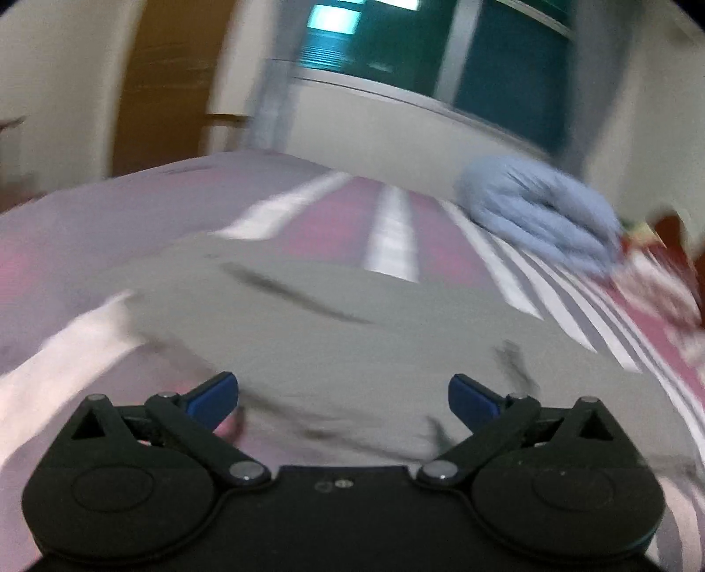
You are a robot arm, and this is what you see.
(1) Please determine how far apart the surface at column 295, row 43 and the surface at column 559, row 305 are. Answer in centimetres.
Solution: Best guess: 161.1 centimetres.
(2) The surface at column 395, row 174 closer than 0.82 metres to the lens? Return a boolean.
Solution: False
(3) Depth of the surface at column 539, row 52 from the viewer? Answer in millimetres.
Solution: That's 1233 millimetres.
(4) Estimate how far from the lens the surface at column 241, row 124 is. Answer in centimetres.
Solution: About 150.8 centimetres.
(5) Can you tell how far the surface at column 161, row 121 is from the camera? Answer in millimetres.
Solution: 1486 millimetres from the camera.
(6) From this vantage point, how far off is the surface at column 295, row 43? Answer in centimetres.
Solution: It's 123.4 centimetres away.
